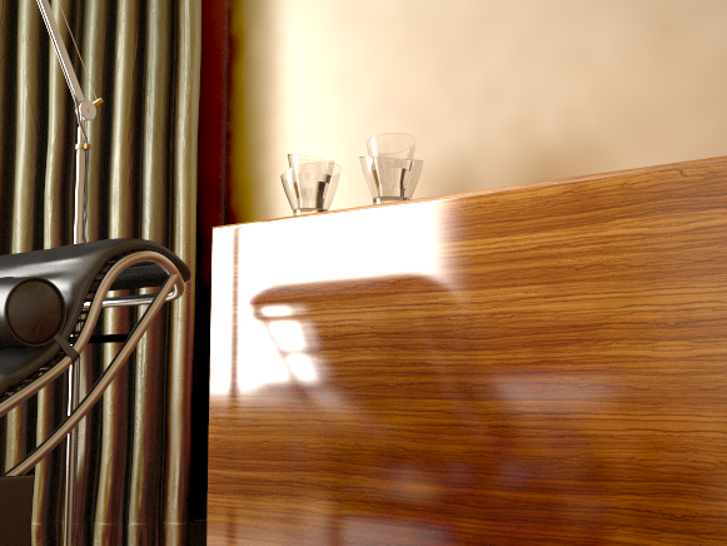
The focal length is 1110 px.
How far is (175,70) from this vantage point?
11.0ft

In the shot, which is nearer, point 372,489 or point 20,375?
point 20,375

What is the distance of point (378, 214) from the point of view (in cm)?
245

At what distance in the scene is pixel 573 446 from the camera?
2081 mm

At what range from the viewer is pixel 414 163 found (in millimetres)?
2597

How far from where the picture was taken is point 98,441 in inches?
126

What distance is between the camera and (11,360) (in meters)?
2.07

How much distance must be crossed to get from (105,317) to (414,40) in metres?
1.18

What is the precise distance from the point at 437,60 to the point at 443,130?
19 cm

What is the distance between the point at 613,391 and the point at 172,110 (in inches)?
71.6

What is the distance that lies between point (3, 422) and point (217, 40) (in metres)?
1.34

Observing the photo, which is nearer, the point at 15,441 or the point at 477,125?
the point at 477,125

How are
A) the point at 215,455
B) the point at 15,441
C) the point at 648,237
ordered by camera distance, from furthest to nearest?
the point at 15,441, the point at 215,455, the point at 648,237

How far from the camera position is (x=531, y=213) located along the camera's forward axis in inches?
85.9

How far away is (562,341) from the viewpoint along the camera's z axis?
211 centimetres

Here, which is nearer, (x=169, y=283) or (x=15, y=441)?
(x=169, y=283)

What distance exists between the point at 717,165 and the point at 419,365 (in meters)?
0.75

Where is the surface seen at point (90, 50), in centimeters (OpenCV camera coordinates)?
(-81, -66, 327)

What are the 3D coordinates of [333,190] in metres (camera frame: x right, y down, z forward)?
(-0.08, -0.21, 2.80)

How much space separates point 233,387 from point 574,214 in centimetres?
102

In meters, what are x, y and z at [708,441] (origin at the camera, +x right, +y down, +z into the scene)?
(0.60, 0.29, 1.91)

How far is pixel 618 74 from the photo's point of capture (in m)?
2.57

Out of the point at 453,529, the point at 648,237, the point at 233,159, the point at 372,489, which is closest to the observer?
the point at 648,237
